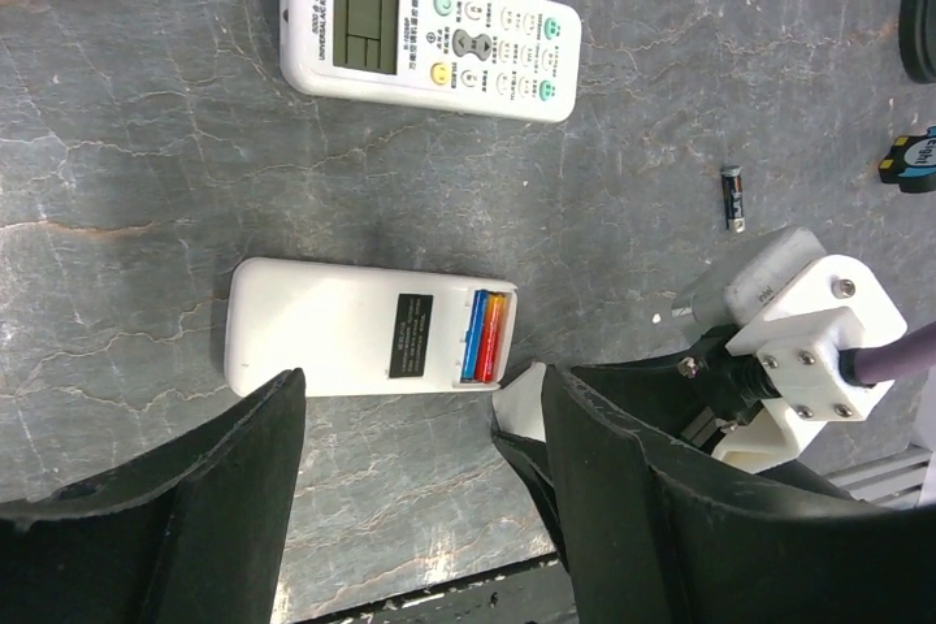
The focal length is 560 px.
[request] Tell me whether the jaws would still fall short of the dark battery at x=732, y=172 once pushed 42 cm along their axis.
[reply] nope
[request] From the jaws, how far left or right is the dark battery at x=732, y=172?
[reply] right by 18.8 cm
